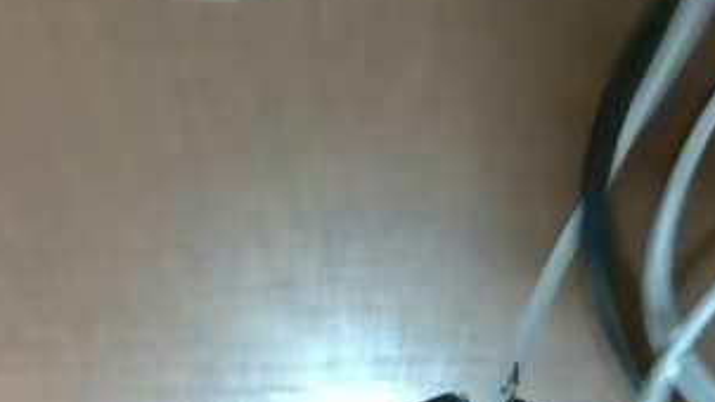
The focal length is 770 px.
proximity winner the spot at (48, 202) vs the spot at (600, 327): the spot at (600, 327)
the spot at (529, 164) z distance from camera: 138 millimeters
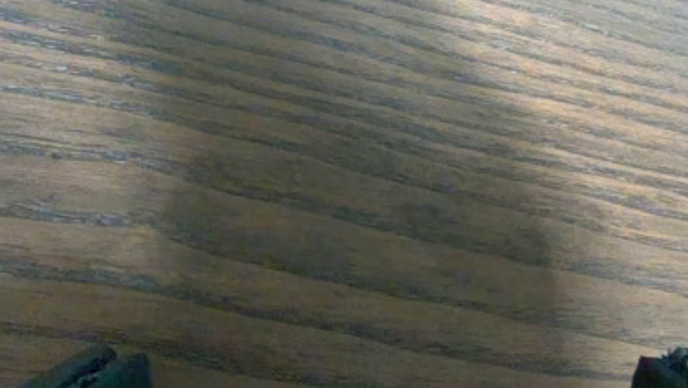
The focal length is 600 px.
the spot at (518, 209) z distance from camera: 134 millimeters
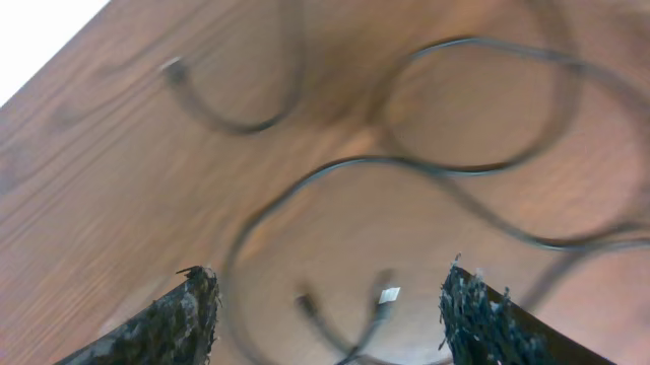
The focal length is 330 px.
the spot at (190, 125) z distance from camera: 340 millimeters
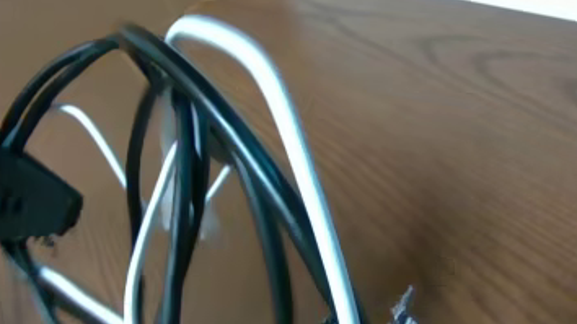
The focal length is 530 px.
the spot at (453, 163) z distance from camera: 445 millimeters
